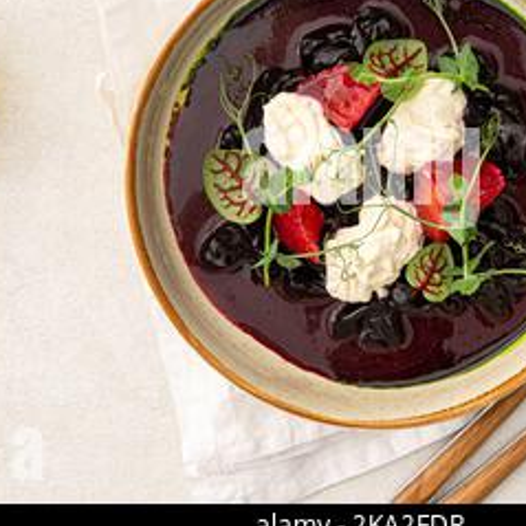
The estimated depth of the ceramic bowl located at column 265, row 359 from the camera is 72.8 centimetres.
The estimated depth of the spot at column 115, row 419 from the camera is 79.6 centimetres.
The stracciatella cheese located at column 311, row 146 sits 70.8 centimetres from the camera.
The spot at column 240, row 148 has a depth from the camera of 71.8 centimetres.
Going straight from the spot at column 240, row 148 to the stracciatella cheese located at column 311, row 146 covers 3.2 centimetres.
